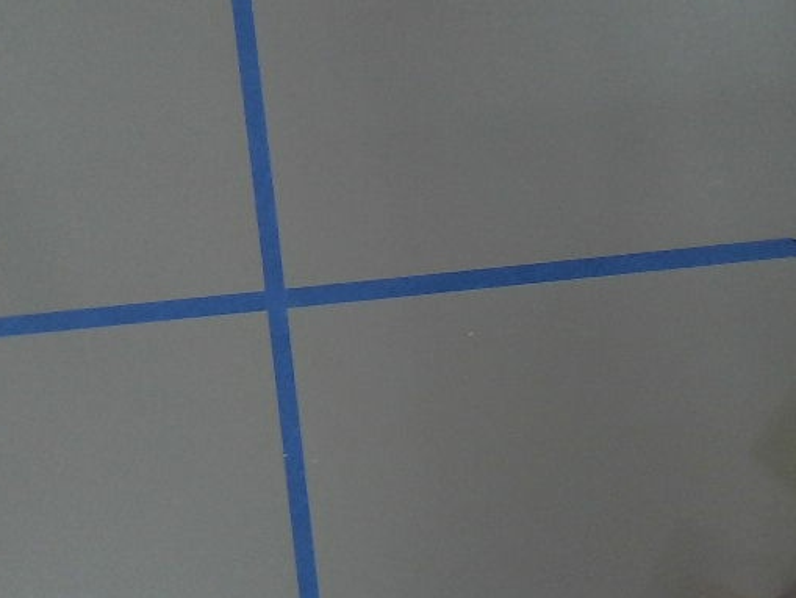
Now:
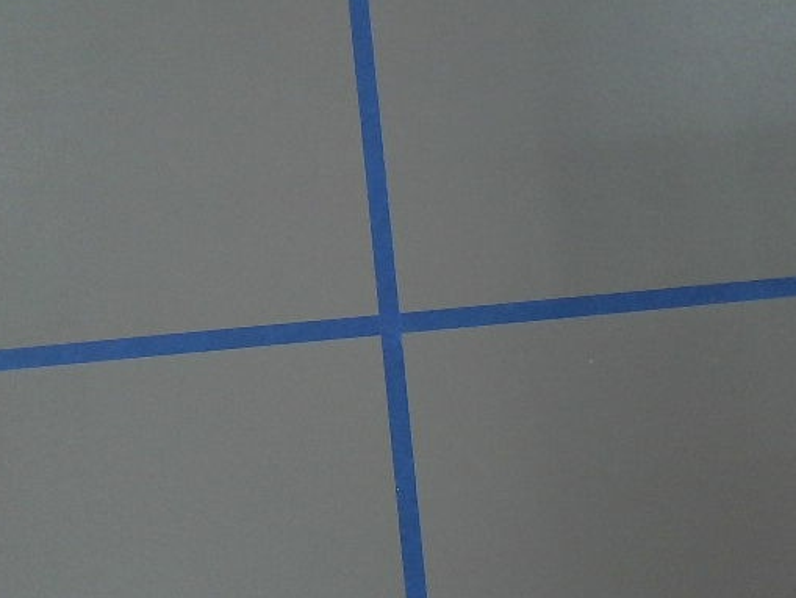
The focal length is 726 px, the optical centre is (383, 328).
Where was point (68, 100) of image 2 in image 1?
[18, 16]
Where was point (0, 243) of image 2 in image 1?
out of view
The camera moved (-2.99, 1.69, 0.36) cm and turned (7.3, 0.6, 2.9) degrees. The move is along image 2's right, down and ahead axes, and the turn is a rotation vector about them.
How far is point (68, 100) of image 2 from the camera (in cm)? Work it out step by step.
In image 1: (18, 16)
Lens distortion: small
With the camera's turn undone = (18, 16) rotated by (-7.3, -0.6, -2.9) degrees = (12, 137)
Disparity in x = 12 - 68 = -56 px
Pixels from centre = 12 - 383 = -371 px
Depth = (focal length × move right - pixels from centre × move ahead) / disparity = (726 × (-2.99) - (-371) × 0.36) / (-56) = (-2170.74 - (-133.56)) / (-56) = -2037.18 / (-56) = 36.4 cm
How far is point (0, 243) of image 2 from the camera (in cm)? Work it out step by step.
In image 1: out of view, so can't triangulate
Depth by eye ≈ 35.6 cm
